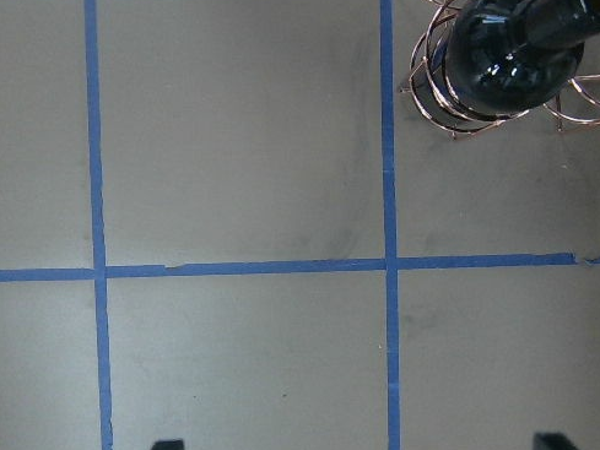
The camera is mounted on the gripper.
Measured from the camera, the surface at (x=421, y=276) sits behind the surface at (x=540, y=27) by 22 cm.
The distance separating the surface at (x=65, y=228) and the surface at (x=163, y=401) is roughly 17 cm.
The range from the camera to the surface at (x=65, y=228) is 48 cm.
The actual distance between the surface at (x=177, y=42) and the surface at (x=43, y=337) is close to 27 cm.
